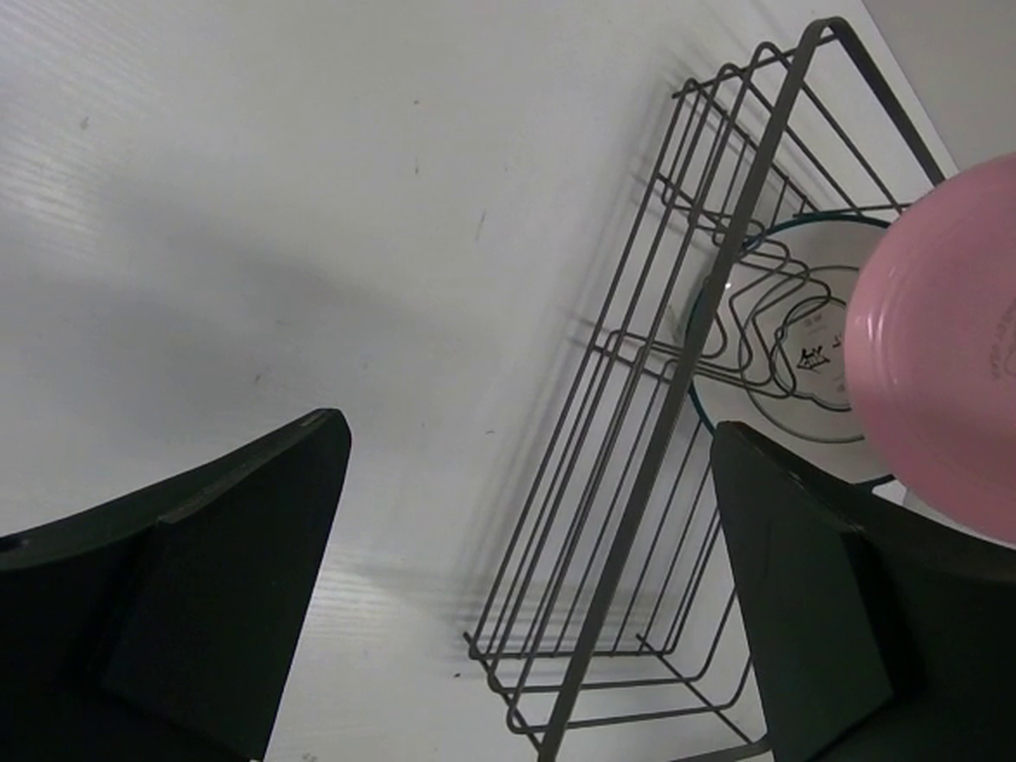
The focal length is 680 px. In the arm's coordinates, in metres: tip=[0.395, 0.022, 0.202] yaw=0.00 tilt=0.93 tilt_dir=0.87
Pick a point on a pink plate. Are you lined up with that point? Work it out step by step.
Pink plate: pixel (978, 302)
Where the gripper would land if lowered straight down: (249, 315)
Error right in the image ≈ 0.315 m
Error up in the image ≈ -0.002 m
Image right, in the arm's axes = (cos(yaw), sin(yaw)) = (cos(0.00), sin(0.00)) = (1.000, 0.000)
Image up, in the arm's axes = (-sin(yaw), cos(yaw)) = (0.000, 1.000)
Move = error right * image right + error up * image up = 0.315 * (1.000, 0.000) + (-0.002) * (0.000, 1.000) = (0.315, -0.002) m
Target = tip + move = (0.395, 0.022) + (0.315, -0.002) = (0.710, 0.020) m
Length of the move = sqrt(0.315^2 + (-0.002)^2) = 0.315 m
Lined up (within 0.02 m)? 0.315 >= 0.02, so no
